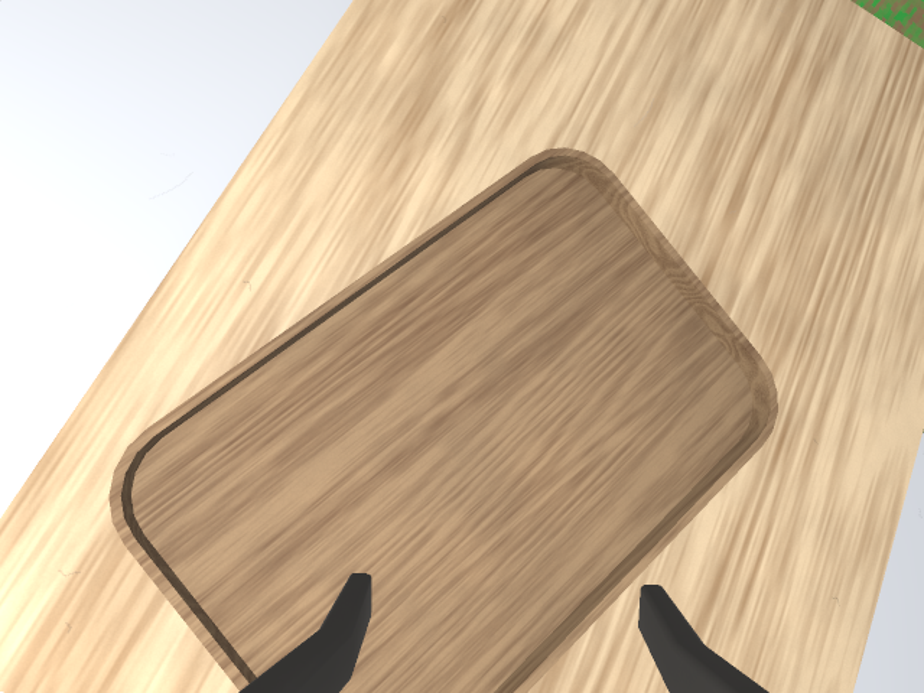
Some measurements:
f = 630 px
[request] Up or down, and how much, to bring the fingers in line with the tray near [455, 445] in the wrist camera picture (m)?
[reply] 0.014 m up
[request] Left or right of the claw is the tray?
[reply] left
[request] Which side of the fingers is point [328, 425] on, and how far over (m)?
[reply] 0.069 m left
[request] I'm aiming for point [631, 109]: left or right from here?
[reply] right
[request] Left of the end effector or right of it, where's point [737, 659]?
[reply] right
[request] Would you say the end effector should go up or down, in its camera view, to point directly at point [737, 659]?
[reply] down
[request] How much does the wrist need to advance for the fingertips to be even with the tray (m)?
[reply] approximately 0.105 m
